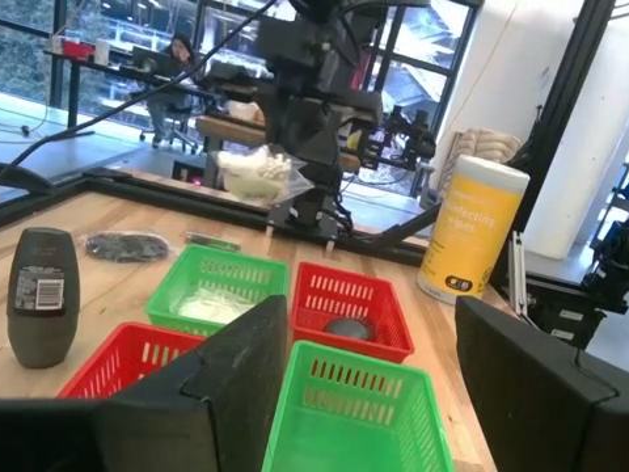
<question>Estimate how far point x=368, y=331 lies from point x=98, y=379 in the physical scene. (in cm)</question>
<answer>It's about 24.7 centimetres.</answer>
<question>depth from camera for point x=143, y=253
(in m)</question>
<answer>I'd estimate 0.544 metres.</answer>
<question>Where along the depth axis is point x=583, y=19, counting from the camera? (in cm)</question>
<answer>Roughly 62.8 centimetres.</answer>
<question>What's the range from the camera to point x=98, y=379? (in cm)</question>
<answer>Estimated at 27.9 centimetres.</answer>
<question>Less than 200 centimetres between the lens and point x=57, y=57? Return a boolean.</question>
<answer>False</answer>
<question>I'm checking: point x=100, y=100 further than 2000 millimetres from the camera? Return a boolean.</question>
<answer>True</answer>
